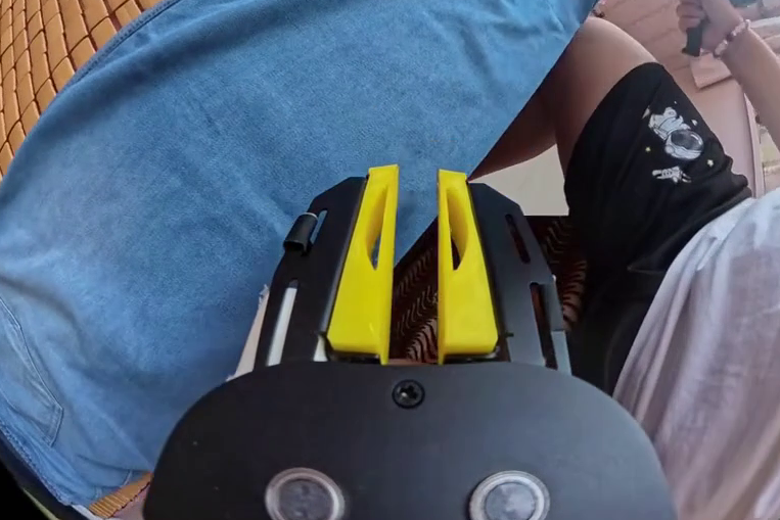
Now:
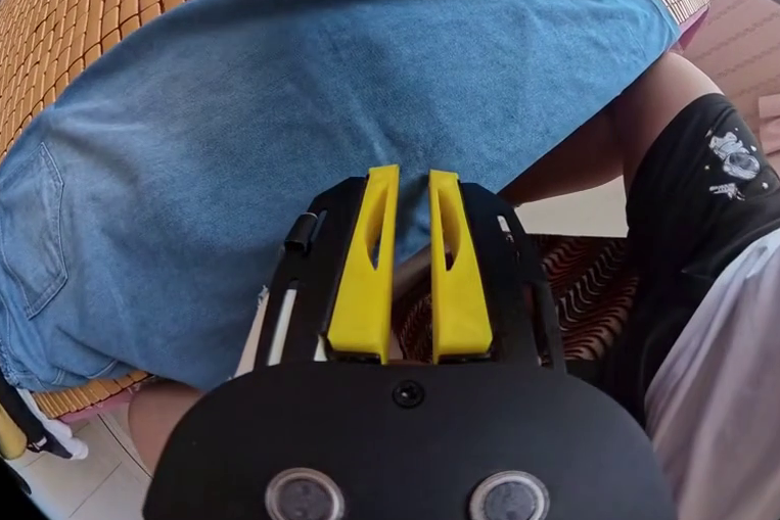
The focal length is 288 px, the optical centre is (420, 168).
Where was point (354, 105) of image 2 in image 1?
[244, 185]
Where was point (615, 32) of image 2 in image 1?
[533, 10]
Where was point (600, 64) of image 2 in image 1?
[520, 54]
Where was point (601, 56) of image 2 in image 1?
[520, 44]
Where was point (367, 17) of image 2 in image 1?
[237, 69]
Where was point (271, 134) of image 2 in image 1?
[171, 239]
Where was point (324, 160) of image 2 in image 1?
[231, 256]
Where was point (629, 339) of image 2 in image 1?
[590, 334]
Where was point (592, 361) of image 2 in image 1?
hidden
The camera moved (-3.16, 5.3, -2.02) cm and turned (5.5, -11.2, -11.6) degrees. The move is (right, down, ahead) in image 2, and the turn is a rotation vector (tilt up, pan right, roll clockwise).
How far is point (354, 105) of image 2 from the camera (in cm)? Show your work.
Same point in image 1: (244, 185)
Lens distortion: too large to triangulate
Depth ≈ 20.0 cm
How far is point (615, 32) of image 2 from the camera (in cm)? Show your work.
Same point in image 1: (533, 10)
Lens distortion: too large to triangulate
Depth ≈ 29.7 cm
